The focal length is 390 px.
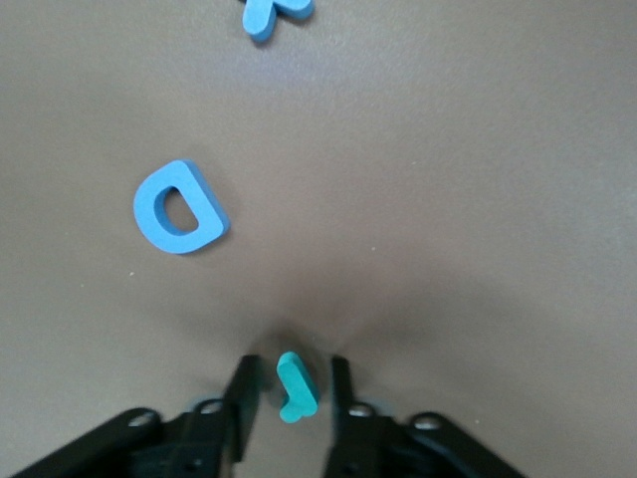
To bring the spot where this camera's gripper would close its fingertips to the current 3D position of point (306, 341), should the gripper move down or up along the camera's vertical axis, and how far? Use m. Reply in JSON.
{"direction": "up", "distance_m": 0.019}

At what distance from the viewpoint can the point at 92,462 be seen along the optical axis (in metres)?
0.09

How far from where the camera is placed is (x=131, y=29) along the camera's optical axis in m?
0.14

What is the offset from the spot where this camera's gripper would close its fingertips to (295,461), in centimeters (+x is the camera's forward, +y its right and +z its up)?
(0.2, 0.0, -3.6)

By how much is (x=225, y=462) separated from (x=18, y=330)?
0.12 meters

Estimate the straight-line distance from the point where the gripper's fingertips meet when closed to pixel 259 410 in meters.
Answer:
0.02

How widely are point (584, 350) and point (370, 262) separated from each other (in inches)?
3.60

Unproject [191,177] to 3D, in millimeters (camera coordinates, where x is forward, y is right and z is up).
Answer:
(137, -46, 22)

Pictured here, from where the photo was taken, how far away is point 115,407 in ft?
0.54

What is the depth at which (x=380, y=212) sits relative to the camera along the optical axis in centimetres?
14.3

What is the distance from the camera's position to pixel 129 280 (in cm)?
15.3

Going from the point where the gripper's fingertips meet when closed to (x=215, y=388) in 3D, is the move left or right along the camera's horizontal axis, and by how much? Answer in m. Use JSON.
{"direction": "left", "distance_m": 0.033}

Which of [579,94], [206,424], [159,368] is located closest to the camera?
[206,424]

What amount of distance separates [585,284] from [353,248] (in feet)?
0.29

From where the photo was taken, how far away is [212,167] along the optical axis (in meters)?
0.14

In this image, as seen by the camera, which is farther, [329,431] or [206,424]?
[329,431]

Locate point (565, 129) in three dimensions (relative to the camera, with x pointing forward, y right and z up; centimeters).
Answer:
(13.5, 8.6, 3.9)

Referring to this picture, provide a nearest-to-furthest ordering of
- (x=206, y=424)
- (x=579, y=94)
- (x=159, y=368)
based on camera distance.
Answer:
(x=206, y=424) → (x=579, y=94) → (x=159, y=368)

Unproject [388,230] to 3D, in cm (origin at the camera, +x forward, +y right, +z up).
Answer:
(14.4, 2.5, 0.4)

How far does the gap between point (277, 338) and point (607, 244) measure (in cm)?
13.0

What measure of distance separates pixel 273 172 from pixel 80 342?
4.26 inches

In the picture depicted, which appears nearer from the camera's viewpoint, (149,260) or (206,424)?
(206,424)

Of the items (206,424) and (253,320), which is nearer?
(206,424)

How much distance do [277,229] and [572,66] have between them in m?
0.12

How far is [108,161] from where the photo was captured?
144 millimetres

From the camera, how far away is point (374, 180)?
0.14 meters

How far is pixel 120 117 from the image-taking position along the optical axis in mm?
141
